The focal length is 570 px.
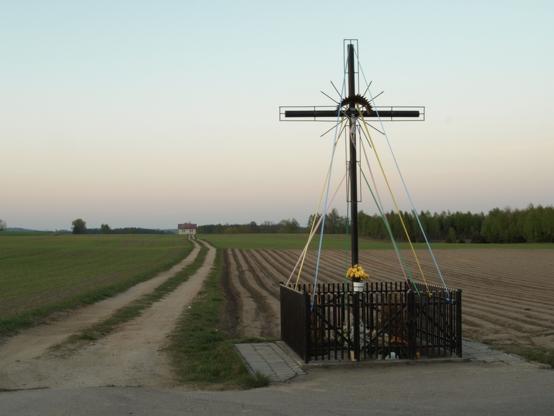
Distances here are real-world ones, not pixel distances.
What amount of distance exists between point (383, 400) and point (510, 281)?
2680 cm

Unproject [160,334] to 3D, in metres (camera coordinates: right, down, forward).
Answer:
(-2.89, 3.11, 14.18)

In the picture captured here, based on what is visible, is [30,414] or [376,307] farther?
[376,307]

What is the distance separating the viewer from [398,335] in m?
10.7

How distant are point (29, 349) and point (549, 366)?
10105 millimetres

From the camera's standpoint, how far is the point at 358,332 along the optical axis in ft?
33.5

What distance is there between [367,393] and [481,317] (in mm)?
10348

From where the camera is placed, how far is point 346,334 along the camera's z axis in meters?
11.0

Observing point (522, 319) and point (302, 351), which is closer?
point (302, 351)

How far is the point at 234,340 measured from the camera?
12922 mm

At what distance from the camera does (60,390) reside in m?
8.30

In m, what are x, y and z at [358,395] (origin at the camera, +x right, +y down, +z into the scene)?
(1.12, 2.58, 7.92)

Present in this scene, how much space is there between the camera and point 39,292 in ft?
78.6

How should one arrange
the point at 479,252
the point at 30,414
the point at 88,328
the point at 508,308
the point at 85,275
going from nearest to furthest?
the point at 30,414, the point at 88,328, the point at 508,308, the point at 85,275, the point at 479,252

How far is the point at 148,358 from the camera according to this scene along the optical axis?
11.1 m

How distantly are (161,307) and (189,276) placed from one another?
15.6 metres

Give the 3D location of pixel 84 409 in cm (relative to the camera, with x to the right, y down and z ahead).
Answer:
(-235, 246, 702)

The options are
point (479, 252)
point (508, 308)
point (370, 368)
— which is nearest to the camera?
point (370, 368)

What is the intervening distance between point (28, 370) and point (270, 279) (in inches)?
978

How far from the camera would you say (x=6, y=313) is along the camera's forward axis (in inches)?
671

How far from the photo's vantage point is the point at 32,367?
10242 millimetres

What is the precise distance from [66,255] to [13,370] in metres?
55.5
